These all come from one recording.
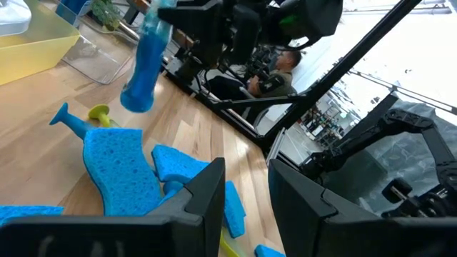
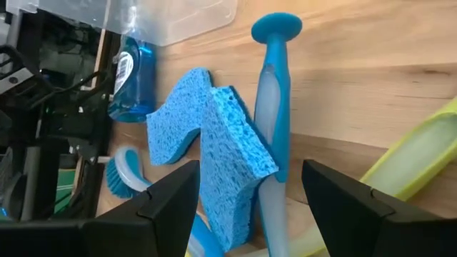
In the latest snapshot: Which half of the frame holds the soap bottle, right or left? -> left
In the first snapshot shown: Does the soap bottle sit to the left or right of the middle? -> left
